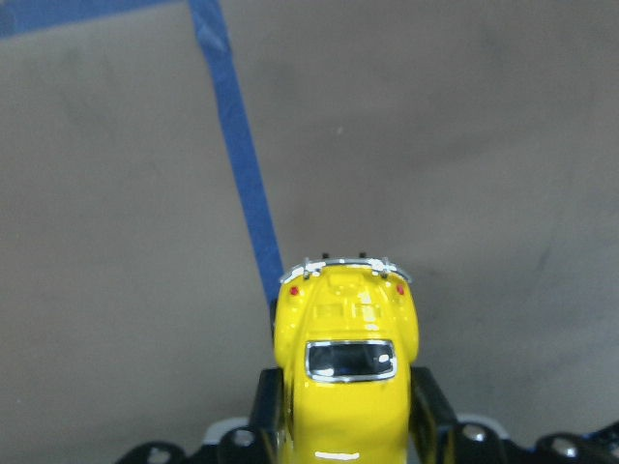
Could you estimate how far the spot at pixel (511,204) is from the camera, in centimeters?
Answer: about 19.2 centimeters
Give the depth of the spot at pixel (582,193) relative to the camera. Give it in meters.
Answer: about 0.193 meters
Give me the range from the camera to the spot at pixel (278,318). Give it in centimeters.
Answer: about 14.4 centimeters
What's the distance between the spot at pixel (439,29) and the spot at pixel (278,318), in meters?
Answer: about 0.120 meters
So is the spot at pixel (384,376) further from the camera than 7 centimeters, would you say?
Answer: yes
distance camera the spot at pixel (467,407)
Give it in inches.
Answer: about 8.9 inches
